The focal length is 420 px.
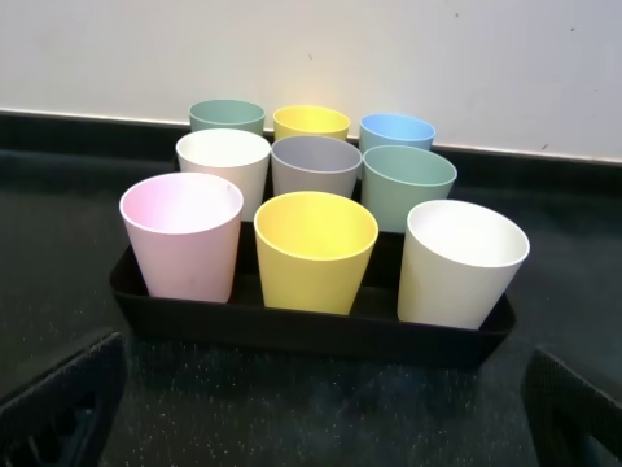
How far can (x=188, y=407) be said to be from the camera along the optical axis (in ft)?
0.80

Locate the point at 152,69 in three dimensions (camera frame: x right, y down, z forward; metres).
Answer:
(-0.167, -0.173, 0.438)

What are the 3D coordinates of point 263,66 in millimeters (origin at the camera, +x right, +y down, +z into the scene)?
(-49, -174, 437)

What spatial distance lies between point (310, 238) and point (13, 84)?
1.274 feet

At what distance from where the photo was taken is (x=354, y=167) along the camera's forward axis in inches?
12.95

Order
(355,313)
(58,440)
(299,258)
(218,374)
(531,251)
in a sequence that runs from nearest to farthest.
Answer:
1. (58,440)
2. (299,258)
3. (218,374)
4. (355,313)
5. (531,251)

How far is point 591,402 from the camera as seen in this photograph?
0.07 metres

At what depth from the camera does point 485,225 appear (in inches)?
11.17

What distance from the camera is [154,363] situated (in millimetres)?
266

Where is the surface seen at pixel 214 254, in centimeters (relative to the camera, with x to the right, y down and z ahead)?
(-6.1, 1.3, 26.2)

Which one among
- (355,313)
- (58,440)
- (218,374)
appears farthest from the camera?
(355,313)

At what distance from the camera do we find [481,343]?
0.27 meters

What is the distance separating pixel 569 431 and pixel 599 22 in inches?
18.94

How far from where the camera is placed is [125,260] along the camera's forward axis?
0.918 feet

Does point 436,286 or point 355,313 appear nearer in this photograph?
point 436,286

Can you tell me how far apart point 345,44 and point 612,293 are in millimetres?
337

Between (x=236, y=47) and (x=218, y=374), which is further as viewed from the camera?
(x=236, y=47)

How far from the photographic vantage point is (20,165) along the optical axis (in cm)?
45.4

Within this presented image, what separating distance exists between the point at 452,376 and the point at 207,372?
16.1 centimetres

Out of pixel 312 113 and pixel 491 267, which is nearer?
pixel 491 267

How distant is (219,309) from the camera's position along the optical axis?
0.26 meters

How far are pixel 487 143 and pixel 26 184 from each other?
1.631 feet

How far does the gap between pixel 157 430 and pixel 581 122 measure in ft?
1.65
